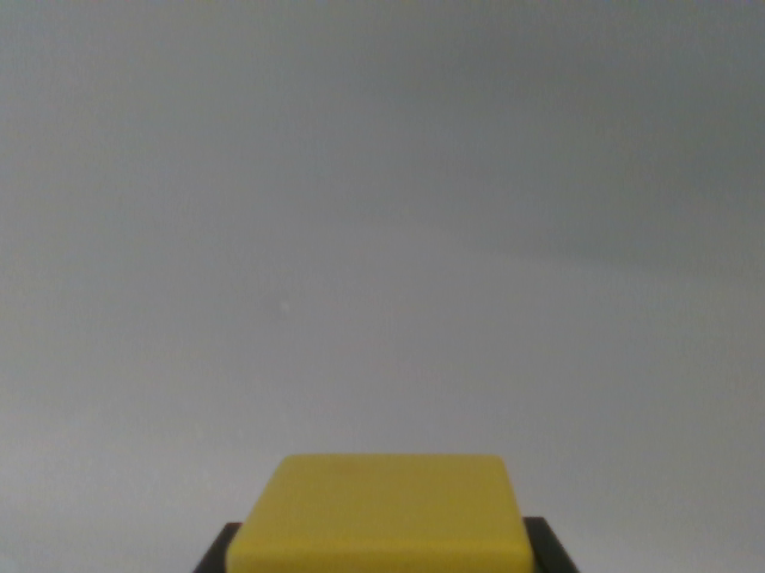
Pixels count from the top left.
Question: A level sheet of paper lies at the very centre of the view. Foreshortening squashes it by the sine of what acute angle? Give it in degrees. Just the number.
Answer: 81

